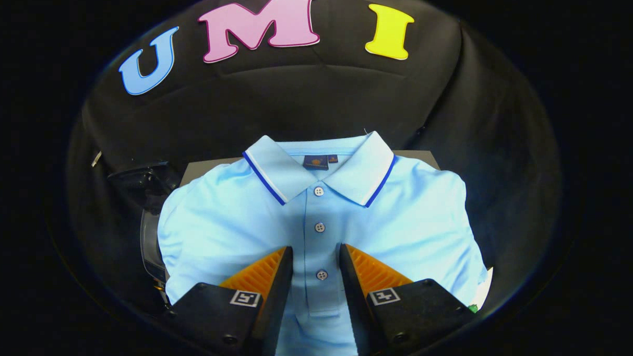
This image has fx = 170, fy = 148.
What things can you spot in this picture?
A polo shirt, colourful letters, and gripper fingers

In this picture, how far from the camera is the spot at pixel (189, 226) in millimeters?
157 mm

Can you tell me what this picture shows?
A two-fingered gripper with orange inner sides is positioned over a light blue polo shirt, with the colourful letters U, M and I on a black background above it.

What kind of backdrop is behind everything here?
A dark, black surface

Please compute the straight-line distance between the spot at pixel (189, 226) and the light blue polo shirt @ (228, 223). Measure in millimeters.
60 mm

